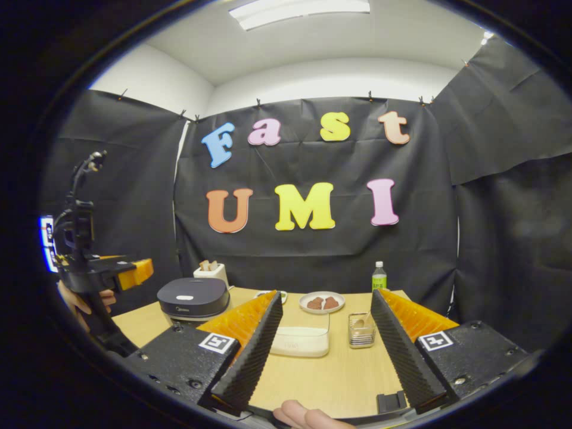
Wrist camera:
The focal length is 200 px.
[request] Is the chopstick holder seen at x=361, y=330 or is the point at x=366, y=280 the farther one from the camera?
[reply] point at x=366, y=280
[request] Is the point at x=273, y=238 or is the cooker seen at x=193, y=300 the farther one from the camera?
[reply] point at x=273, y=238
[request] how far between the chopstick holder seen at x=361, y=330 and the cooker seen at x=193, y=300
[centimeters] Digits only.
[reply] 47.5
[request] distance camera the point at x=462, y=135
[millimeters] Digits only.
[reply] 628
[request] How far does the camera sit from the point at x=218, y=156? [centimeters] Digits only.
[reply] 121.1
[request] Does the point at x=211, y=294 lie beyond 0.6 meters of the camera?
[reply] No
